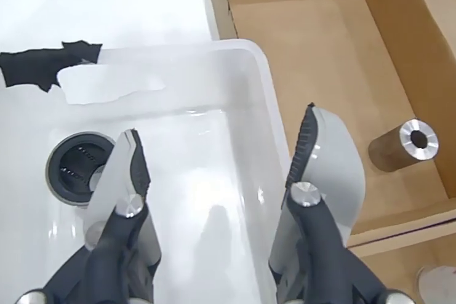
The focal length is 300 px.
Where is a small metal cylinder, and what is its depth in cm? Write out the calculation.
Position in the image: (413, 142)
Edges: (368, 156), (435, 134)
Apparent size = sqrt((435 - 368)^2 + (156 - 134)^2) = 71 px
True size ≈ 6.3 cm
Distance = focal length * true size / apparent size = 300 * 6.3 / 71 = 26.6 cm
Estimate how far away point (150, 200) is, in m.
0.27
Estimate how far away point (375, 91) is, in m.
0.33
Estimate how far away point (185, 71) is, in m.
0.23
